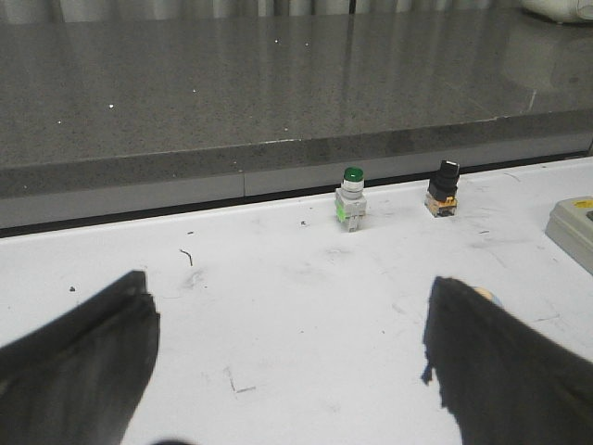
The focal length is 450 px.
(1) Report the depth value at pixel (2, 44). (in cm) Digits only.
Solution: 87.4
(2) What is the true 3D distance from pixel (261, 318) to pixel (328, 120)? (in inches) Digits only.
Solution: 11.8
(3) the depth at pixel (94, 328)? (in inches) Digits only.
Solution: 3.2
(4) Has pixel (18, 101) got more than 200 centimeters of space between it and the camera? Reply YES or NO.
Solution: NO.
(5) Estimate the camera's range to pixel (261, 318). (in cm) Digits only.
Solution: 46.8
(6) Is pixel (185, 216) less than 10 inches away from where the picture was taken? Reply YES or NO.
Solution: NO.
